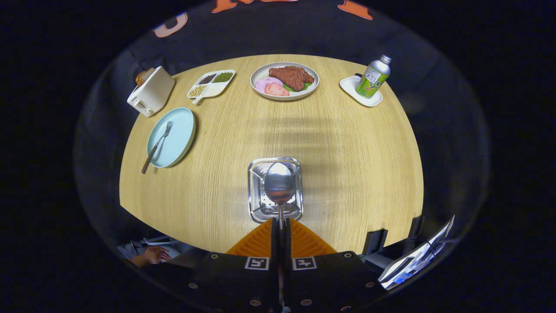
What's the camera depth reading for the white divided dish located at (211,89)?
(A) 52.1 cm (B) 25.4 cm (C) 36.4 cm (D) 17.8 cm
C
